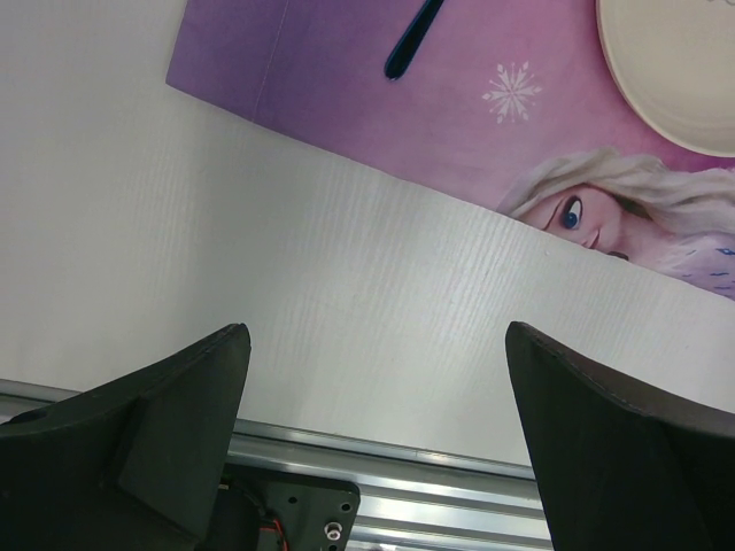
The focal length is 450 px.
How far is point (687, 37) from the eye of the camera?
0.849 ft

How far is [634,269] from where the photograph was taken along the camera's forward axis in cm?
30.5

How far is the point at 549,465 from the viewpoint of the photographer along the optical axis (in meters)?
0.112

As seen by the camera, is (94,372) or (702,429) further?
(94,372)

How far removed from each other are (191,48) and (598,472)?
0.260 metres

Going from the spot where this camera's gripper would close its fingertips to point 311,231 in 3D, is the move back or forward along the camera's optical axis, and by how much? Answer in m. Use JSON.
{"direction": "forward", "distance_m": 0.126}

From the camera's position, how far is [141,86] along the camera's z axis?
0.241 metres

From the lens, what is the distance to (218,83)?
24.3cm

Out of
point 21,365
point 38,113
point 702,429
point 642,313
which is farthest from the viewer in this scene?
point 642,313

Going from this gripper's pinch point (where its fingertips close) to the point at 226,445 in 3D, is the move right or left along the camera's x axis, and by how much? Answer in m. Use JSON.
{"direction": "left", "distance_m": 0.043}

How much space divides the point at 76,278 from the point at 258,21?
185mm

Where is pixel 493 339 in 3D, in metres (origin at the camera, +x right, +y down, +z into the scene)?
(0.083, 0.044, 0.311)

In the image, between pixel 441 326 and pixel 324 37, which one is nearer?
pixel 324 37

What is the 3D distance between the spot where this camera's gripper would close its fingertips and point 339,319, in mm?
148

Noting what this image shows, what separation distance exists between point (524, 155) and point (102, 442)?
0.261 m

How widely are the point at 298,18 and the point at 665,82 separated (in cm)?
21.6

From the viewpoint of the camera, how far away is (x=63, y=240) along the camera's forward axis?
0.262 m

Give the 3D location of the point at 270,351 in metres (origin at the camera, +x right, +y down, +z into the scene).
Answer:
(-0.068, 0.050, 0.298)

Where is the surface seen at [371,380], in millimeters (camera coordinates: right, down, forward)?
(-1, 72, 312)

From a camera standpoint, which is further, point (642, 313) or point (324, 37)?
point (642, 313)

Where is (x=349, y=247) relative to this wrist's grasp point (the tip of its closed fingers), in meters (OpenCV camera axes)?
(-0.016, -0.037, 0.131)

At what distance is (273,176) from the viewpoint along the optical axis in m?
0.263

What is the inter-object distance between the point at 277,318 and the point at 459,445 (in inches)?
6.67

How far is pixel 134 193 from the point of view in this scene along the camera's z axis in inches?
10.14

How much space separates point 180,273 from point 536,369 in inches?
8.89

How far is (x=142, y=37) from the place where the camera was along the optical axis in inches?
9.21

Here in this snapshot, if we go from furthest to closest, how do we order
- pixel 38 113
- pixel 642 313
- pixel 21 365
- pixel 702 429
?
pixel 642 313 > pixel 21 365 > pixel 38 113 > pixel 702 429
